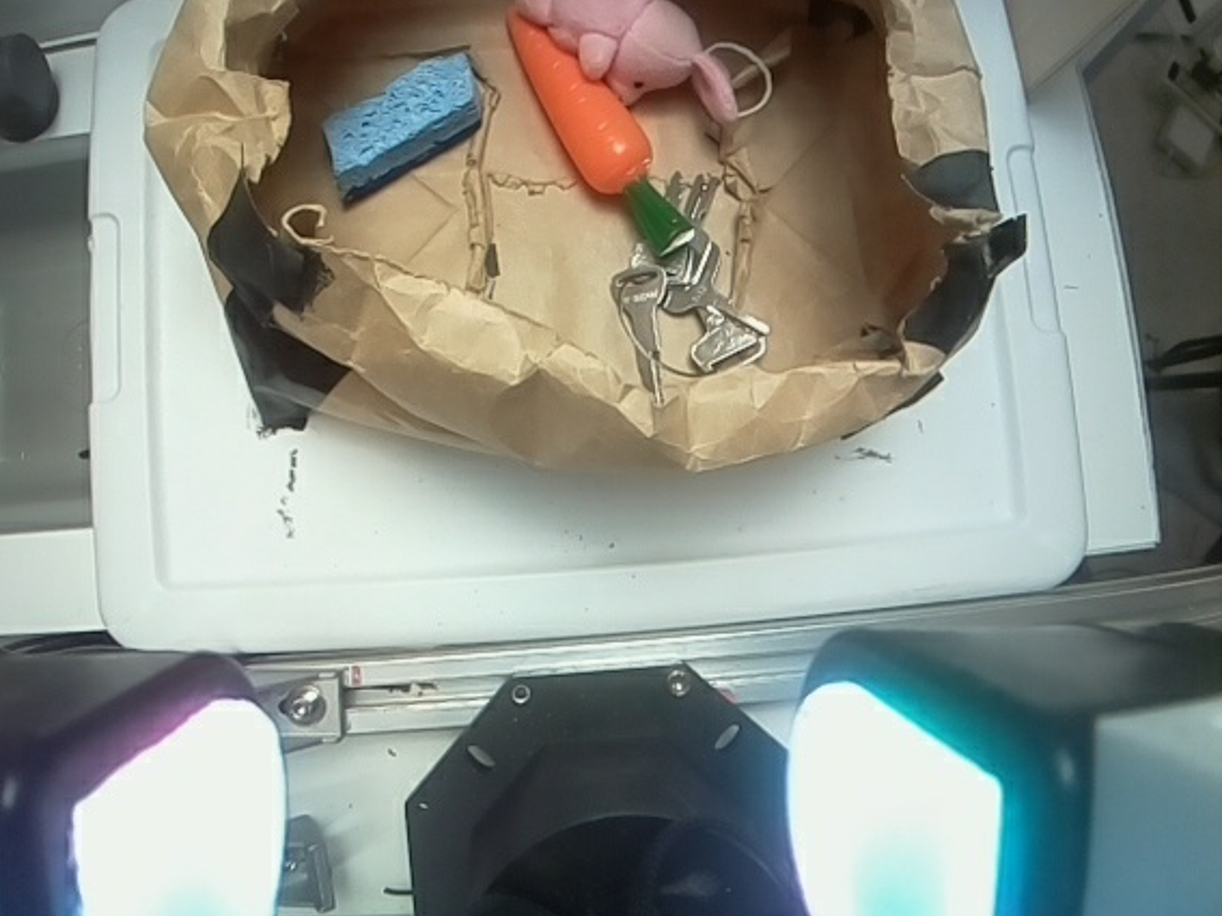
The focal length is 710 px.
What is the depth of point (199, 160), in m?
0.200
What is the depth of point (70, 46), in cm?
32.5
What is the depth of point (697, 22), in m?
0.295
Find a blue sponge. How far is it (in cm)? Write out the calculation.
Location: (406, 119)
Edge pixels: (332, 166), (478, 79)
Size in pixels = sqrt((478 - 332)^2 + (166 - 79)^2) = 170 px
True size: about 7.0 cm
Depth = focal length * true size / size in pixels = 710 * 7.0 / 170 = 29.2 cm
